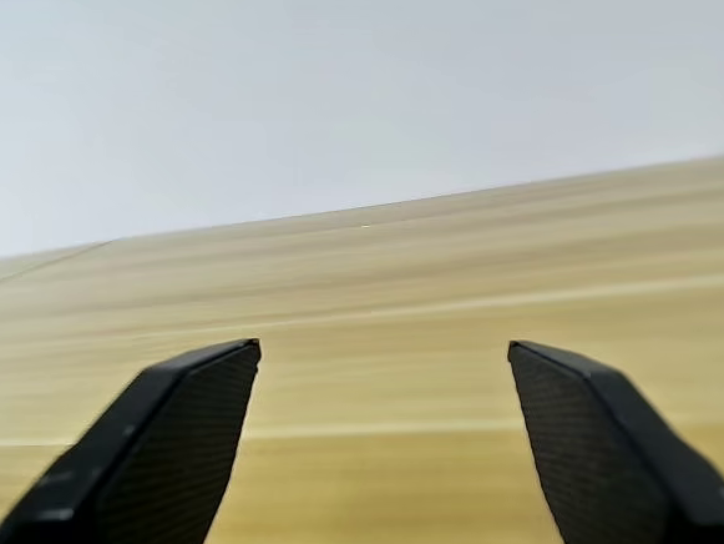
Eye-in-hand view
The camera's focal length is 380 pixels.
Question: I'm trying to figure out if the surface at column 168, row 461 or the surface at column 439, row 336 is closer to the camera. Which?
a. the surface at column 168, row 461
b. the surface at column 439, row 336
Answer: a

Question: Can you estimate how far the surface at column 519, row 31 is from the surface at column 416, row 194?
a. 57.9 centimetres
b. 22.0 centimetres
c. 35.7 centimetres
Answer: b

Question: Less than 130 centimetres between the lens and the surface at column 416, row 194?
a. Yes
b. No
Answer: a

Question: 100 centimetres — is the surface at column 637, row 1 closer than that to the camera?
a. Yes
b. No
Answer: a

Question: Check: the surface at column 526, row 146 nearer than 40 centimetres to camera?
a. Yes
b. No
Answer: b

